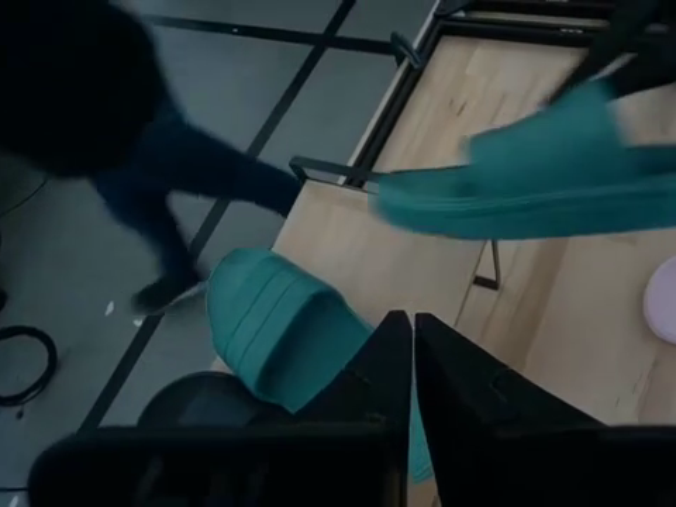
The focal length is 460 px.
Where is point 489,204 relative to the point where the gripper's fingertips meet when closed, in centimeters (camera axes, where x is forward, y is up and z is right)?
(12.8, 4.6, 6.2)

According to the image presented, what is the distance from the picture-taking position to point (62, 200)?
2222mm

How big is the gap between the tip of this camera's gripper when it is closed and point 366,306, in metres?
0.448

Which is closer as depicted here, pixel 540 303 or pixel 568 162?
pixel 568 162

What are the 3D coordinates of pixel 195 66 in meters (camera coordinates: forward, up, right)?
(2.345, 0.938, -0.713)

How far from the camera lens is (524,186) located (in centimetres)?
23.1

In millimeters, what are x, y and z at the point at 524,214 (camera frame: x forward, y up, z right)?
(232, 20, 98)

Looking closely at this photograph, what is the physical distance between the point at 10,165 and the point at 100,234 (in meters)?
0.866

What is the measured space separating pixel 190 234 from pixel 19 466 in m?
1.004

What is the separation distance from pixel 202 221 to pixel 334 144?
61.7 centimetres

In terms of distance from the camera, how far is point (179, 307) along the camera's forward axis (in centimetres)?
172.0

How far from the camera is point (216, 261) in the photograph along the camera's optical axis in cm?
175.8

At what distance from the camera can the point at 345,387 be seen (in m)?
0.068

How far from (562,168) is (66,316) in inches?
81.77

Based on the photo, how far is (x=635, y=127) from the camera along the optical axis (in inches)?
20.65

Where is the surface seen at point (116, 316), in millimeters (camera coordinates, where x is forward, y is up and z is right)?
(1806, -241, -848)

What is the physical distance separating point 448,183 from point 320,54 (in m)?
2.010

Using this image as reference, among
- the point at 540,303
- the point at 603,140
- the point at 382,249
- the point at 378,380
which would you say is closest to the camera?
the point at 378,380

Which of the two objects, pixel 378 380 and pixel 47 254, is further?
pixel 47 254

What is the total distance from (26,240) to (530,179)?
2.482m

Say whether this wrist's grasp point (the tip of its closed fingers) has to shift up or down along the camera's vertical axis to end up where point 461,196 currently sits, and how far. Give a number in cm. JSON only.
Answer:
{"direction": "up", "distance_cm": 5.1}

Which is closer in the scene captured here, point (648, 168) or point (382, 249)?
point (648, 168)

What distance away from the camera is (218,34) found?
7.865 feet

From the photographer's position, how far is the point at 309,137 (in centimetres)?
186.9

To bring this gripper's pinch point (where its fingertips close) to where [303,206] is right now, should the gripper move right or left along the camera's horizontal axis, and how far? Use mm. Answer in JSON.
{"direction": "left", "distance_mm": 66}

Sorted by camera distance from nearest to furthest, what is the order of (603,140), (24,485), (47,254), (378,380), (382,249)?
(378,380) < (603,140) < (382,249) < (24,485) < (47,254)

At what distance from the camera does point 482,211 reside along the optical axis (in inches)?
9.37
